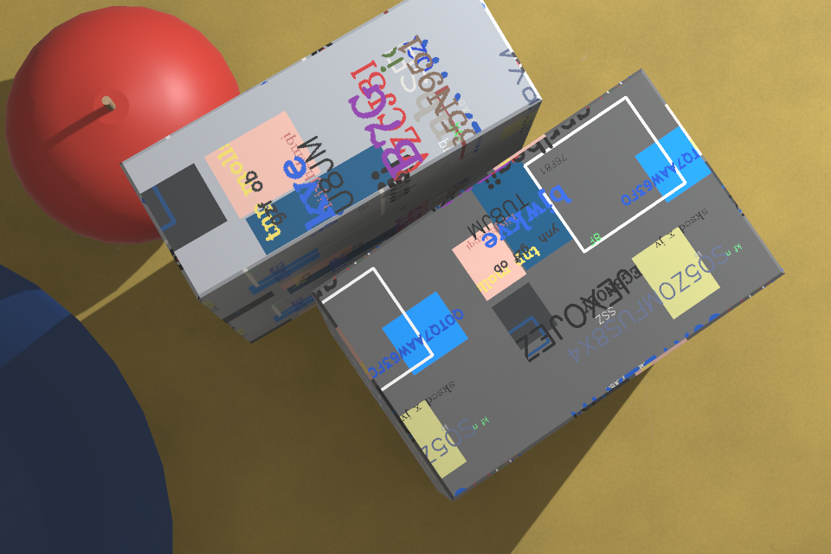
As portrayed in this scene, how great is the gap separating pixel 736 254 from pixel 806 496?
178 mm

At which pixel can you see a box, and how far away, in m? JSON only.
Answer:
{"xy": [333, 157], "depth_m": 0.468}

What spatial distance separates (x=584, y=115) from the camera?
1.612 feet

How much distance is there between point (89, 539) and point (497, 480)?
0.127 m

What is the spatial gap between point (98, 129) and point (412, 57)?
0.146 m

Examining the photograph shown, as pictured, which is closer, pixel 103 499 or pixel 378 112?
pixel 378 112

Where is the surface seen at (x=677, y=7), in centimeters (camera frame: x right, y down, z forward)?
(8.4, -8.6, 65.7)

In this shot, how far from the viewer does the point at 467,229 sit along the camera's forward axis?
1.603 ft

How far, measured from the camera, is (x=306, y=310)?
25.27 inches

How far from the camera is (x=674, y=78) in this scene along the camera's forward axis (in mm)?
655

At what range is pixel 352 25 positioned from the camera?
0.655 m

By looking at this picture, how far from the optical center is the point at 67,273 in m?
0.647

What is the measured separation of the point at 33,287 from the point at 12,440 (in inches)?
2.01

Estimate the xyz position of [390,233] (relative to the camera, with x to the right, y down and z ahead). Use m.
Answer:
(-0.007, -0.012, 0.563)

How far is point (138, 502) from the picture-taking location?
0.620m

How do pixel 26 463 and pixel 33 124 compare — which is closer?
pixel 33 124

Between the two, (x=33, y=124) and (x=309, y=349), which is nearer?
(x=33, y=124)

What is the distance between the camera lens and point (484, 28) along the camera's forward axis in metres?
0.471
